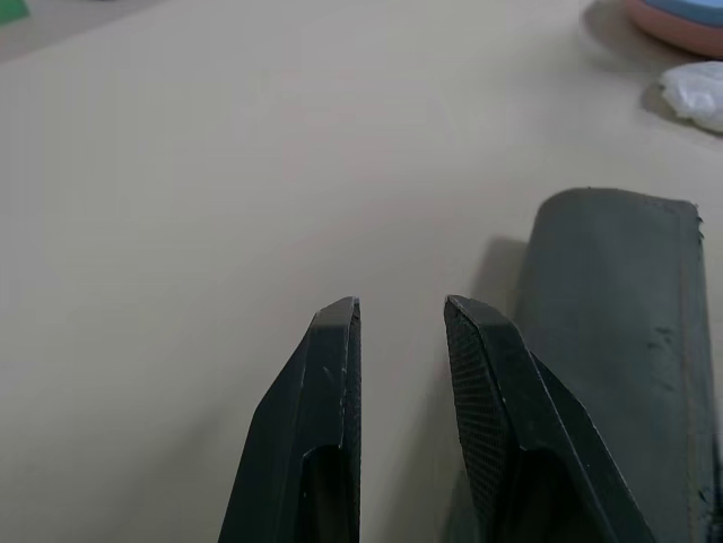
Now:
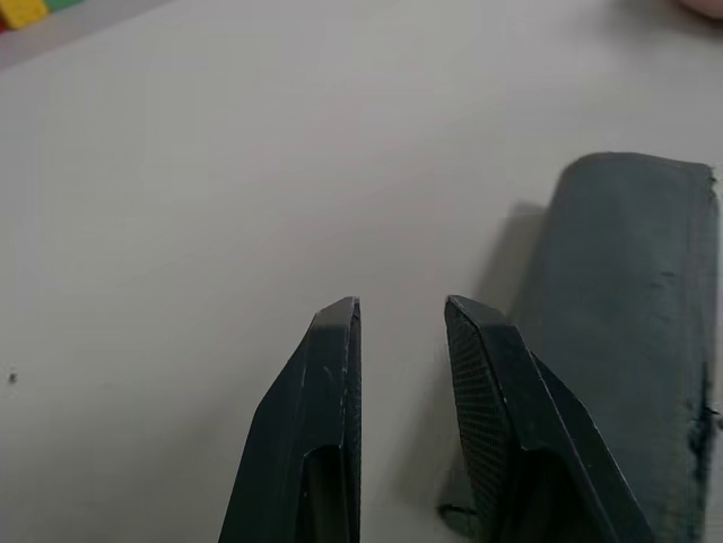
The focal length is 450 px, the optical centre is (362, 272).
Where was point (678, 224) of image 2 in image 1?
[665, 266]
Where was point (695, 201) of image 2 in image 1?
[680, 241]
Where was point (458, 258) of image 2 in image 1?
[436, 301]
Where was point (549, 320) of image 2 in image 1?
hidden
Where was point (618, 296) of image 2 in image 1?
[609, 349]
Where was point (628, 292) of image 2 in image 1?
[620, 344]
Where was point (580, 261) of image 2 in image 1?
[566, 309]
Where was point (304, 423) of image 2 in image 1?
on the gripper
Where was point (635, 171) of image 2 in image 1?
[617, 207]
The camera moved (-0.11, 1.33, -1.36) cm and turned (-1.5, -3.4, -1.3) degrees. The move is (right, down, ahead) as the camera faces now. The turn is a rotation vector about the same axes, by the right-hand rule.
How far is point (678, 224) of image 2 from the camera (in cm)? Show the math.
Match in image 1: (665, 266)
Lens distortion: small
Corrected for the turn = (665, 266) rotated by (1.5, 3.4, 1.3) degrees = (706, 261)
Disparity in y = 261 - 224 = 37 px
Pixels from centre = 261 - 272 = -11 px
Depth = (focal length · move down - pixels from centre · move ahead) / disparity = (450 · 1.33 - (-11) · (-1.36)) / 37 = (598.5 - 14.96) / 37 = 583.54 / 37 = 15.8 cm
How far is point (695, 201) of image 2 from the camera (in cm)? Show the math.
Match in image 1: (680, 241)
Lens distortion: small
Corrected for the turn = (680, 241) rotated by (1.5, 3.4, 1.3) degrees = (723, 235)
Disparity in y = 235 - 201 = 34 px
Pixels from centre = 235 - 272 = -37 px
Depth = (focal length · move down - pixels from centre · move ahead) / disparity = (450 · 1.33 - (-37) · (-1.36)) / 34 = (598.5 - 50.32) / 34 = 548.18 / 34 = 16.1 cm
